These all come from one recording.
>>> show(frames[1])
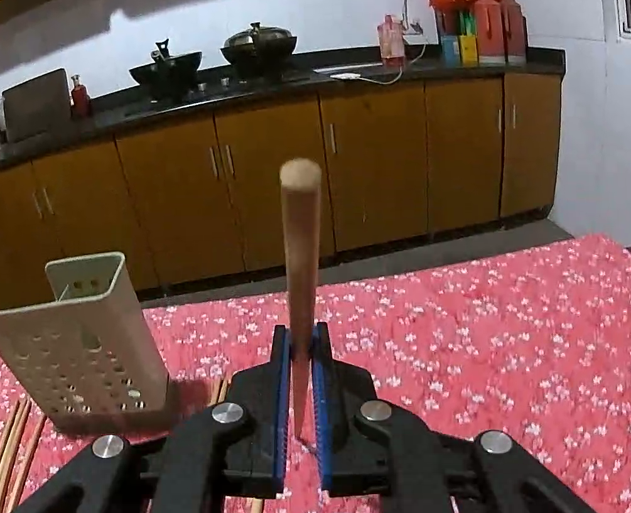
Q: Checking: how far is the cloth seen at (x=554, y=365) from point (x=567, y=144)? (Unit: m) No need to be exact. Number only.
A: 1.7
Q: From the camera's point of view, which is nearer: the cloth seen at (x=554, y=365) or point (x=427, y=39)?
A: cloth seen at (x=554, y=365)
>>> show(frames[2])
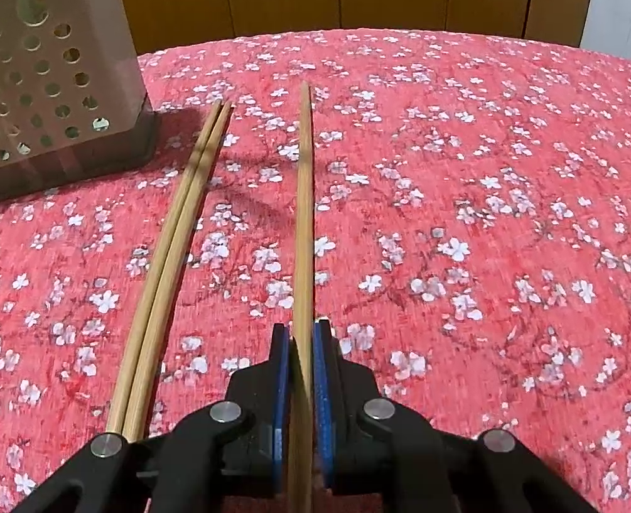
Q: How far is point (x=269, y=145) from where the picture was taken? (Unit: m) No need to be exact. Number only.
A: 0.2
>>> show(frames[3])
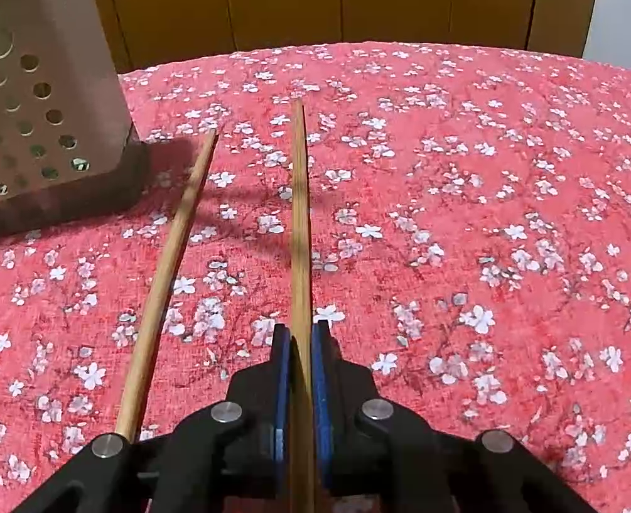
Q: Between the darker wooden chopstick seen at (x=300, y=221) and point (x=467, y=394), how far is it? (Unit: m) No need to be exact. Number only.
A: 0.1
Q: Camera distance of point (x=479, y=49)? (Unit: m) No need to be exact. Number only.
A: 0.3
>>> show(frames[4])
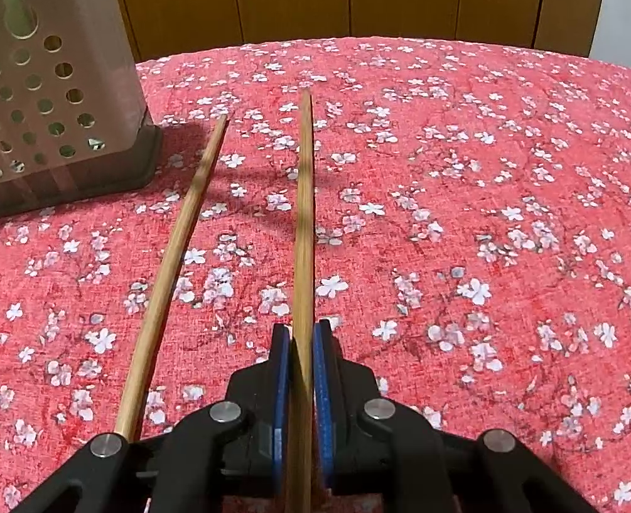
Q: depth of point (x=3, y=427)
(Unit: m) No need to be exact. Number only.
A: 0.1
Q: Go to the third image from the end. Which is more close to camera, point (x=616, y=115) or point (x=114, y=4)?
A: point (x=114, y=4)
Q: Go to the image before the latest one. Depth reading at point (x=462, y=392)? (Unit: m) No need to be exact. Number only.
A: 0.1
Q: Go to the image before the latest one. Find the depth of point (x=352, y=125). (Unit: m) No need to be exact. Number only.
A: 0.2
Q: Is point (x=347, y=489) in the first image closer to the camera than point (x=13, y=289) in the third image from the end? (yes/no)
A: Yes
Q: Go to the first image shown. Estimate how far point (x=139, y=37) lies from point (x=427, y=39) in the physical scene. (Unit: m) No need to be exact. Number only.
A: 1.4
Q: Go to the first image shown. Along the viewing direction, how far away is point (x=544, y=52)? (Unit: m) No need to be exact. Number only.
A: 1.4
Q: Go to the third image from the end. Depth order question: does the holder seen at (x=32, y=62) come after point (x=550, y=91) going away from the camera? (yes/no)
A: No
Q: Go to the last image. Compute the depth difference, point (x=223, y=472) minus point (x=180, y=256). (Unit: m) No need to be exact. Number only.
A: -0.1
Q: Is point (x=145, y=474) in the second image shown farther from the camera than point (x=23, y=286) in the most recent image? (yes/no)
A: No
